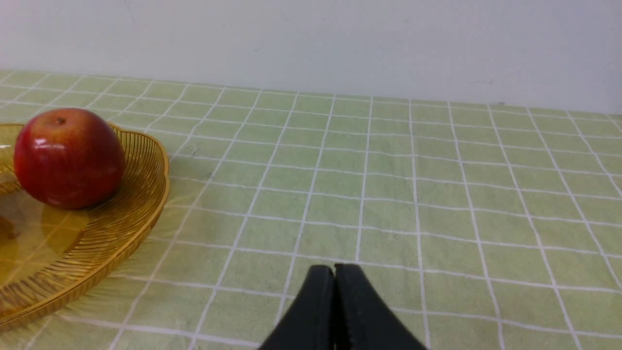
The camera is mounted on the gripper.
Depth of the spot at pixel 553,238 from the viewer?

342 mm.

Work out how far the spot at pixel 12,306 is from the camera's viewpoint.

270 mm.

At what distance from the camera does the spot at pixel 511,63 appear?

493 mm.

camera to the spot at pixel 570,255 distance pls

327 mm.

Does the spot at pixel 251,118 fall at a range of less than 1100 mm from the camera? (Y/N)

Y.

